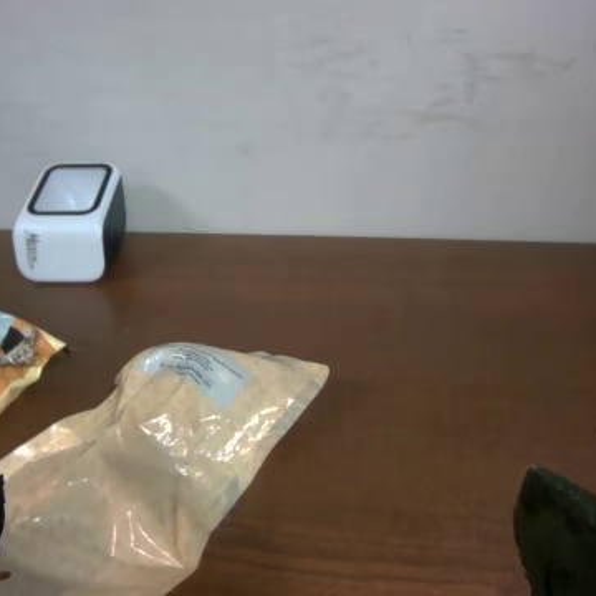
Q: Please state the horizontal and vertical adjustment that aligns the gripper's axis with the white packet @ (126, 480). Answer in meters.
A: Left: 0.065 meters; down: 0.121 meters.
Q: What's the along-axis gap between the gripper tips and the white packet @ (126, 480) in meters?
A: 0.130 meters.
